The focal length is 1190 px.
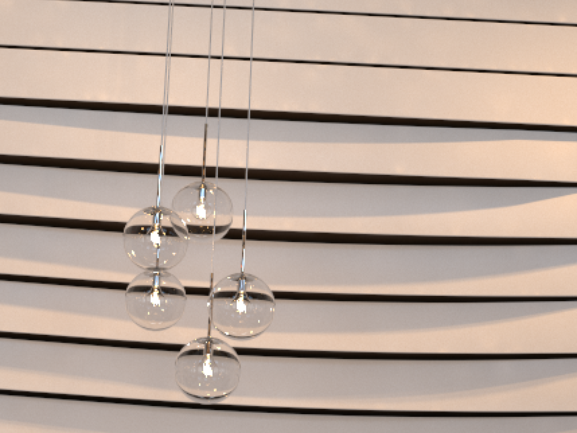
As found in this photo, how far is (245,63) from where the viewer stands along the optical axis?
3874mm

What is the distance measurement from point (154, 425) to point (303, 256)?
0.76m

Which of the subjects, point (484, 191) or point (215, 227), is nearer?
point (215, 227)

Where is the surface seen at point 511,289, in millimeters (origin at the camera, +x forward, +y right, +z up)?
(3882, 717, -238)

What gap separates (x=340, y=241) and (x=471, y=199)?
1.47 ft

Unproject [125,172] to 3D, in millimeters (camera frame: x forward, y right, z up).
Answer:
(3873, -535, 143)

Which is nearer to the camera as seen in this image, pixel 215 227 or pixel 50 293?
pixel 215 227

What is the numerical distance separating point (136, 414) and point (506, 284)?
1.30 metres

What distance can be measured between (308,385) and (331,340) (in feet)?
0.59

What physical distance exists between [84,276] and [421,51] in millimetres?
1326

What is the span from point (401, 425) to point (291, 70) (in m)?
1.24

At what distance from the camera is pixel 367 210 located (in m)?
3.90

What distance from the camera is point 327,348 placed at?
3.93 metres

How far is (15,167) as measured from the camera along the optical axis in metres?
3.82

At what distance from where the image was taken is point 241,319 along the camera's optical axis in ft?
9.45

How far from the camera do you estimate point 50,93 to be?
3788 millimetres

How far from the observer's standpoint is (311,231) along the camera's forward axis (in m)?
3.88

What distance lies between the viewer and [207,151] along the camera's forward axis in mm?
3837

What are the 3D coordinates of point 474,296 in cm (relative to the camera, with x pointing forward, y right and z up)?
(392, 60, -26)

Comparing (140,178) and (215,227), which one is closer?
(215,227)

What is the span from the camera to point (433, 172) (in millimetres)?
3870
